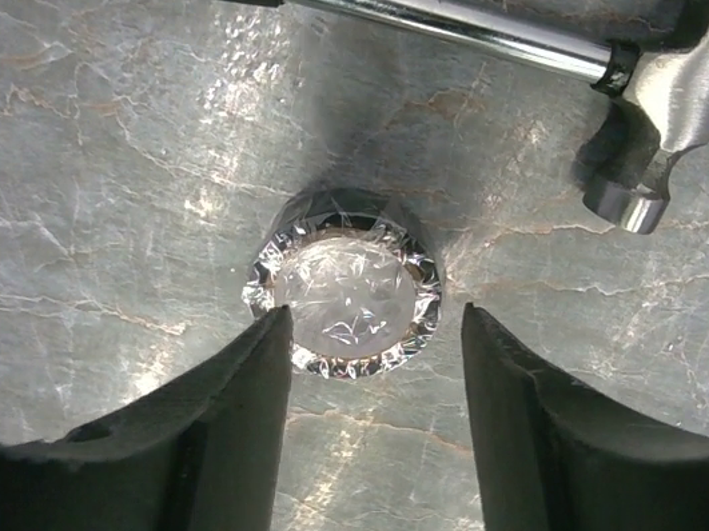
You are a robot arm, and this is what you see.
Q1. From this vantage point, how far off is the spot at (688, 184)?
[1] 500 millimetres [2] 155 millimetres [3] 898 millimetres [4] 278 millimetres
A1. 2

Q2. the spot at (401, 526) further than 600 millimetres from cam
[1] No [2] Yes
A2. 1

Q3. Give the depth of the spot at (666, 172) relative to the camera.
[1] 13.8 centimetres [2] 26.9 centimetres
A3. 1

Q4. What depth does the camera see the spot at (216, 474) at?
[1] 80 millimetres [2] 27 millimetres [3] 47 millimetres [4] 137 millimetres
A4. 1

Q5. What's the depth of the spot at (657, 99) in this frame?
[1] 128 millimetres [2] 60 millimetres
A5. 1

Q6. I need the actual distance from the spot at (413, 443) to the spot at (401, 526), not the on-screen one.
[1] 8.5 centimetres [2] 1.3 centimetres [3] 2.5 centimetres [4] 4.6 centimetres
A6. 4

